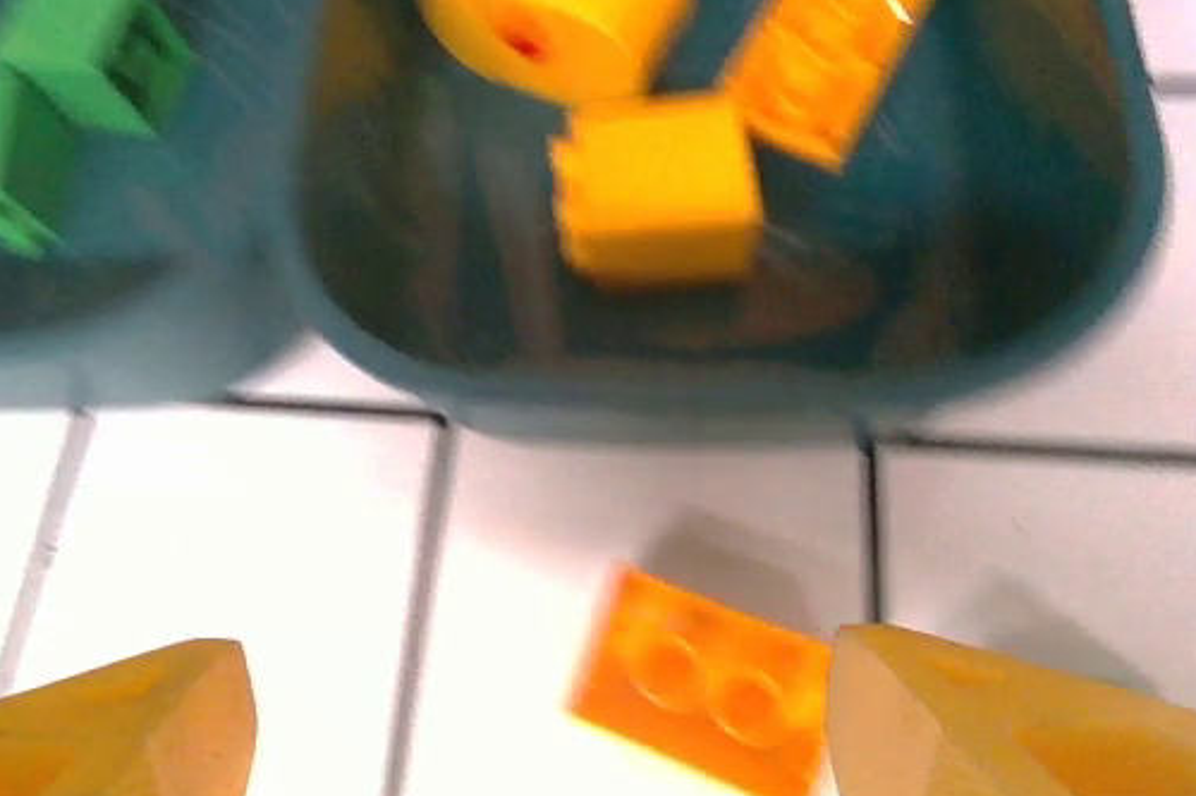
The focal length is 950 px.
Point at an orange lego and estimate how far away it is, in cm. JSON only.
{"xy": [718, 684], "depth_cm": 17.9}
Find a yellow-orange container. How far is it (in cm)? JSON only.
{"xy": [993, 362], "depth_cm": 15.2}
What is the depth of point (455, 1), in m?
0.241
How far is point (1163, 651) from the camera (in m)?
0.189
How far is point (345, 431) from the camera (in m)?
0.237
